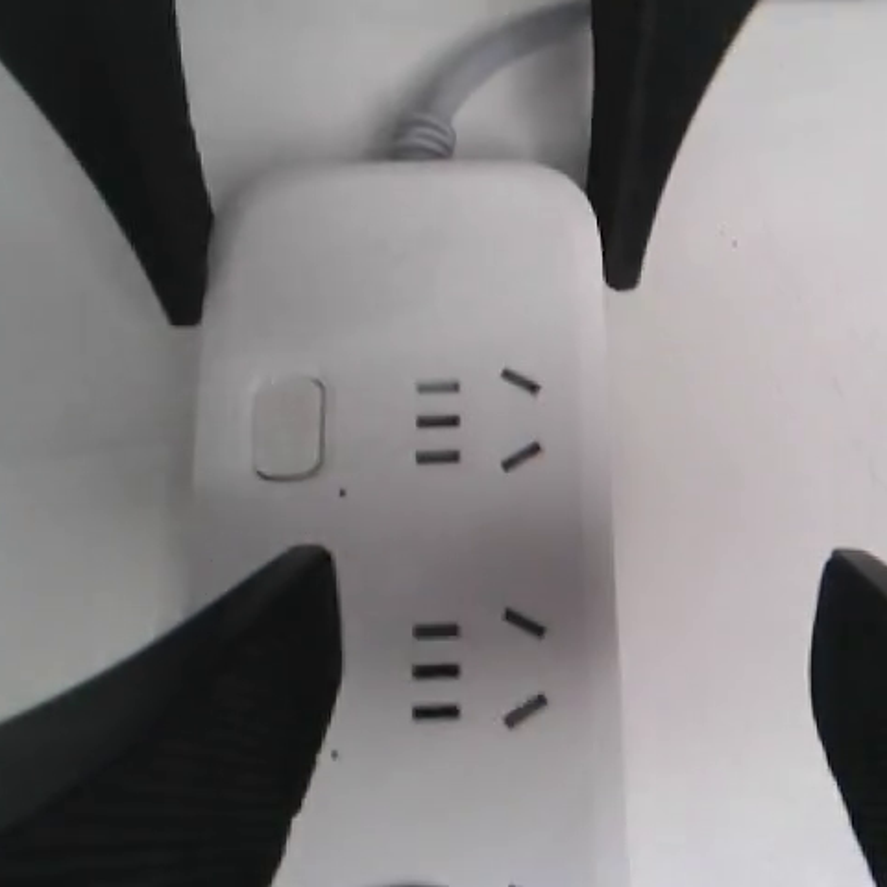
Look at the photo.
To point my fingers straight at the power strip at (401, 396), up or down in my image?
up
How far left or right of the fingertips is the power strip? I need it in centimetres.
2.9cm to the left
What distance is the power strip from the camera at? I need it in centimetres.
15.7cm
